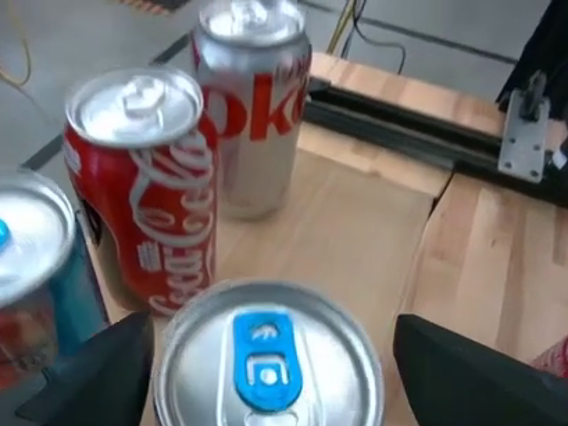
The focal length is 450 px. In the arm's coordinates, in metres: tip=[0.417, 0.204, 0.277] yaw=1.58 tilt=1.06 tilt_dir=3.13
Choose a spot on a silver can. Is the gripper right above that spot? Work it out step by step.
Silver can: at (250, 39)
Going straight down, the gripper lands: below the image
Offset right in the image ≈ -0.002 m
Offset up in the image ≈ 0.162 m
Image right, in the arm's axes = (cos(yaw), sin(yaw)) = (cos(1.58), sin(1.58)) = (-0.009, 1.000)
Image up, in the arm's axes = (-sin(yaw), cos(yaw)) = (-1.000, -0.009)
Move = offset right · image right + offset up · image up = -0.002 · (-0.009, 1.000) + 0.162 · (-1.000, -0.009) = (-0.162, -0.003) m
New position = tip + move = (0.417, 0.204) + (-0.162, -0.003) = (0.255, 0.201) m
Distance to move = √((-0.162)² + (-0.003)²) = 0.162 m
Lined up (within 0.02 m)? 0.162 ≥ 0.02, so no
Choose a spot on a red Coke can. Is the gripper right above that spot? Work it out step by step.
Red Coke can: at (139, 146)
Going straight down, the gripper lands: below the image
Offset right in the image ≈ -0.044 m
Offset up in the image ≈ 0.080 m
Image right, in the arm's axes = (cos(yaw), sin(yaw)) = (cos(1.58), sin(1.58)) = (-0.009, 1.000)
Image up, in the arm's axes = (-sin(yaw), cos(yaw)) = (-1.000, -0.009)
Move = offset right · image right + offset up · image up = -0.044 · (-0.009, 1.000) + 0.080 · (-1.000, -0.009) = (-0.080, -0.045) m
New position = tip + move = (0.417, 0.204) + (-0.080, -0.045) = (0.337, 0.159) m
Distance to move = √((-0.080)² + (-0.045)²) = 0.092 m
Lined up (within 0.02 m)? 0.092 ≥ 0.02, so no
